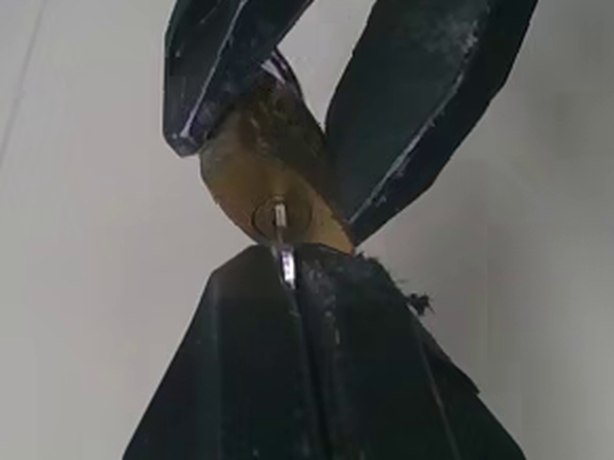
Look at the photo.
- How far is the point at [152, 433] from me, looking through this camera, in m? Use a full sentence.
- Looking through the camera, the point at [152, 433] is about 0.067 m away.
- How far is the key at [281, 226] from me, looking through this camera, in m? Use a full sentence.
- Looking through the camera, the key at [281, 226] is about 0.110 m away.
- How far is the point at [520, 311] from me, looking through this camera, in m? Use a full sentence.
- Looking through the camera, the point at [520, 311] is about 0.238 m away.
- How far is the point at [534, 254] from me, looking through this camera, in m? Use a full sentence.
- Looking through the camera, the point at [534, 254] is about 0.245 m away.
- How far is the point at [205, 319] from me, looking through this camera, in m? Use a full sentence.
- Looking through the camera, the point at [205, 319] is about 0.077 m away.
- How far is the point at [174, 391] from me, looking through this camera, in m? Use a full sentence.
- Looking through the camera, the point at [174, 391] is about 0.070 m away.
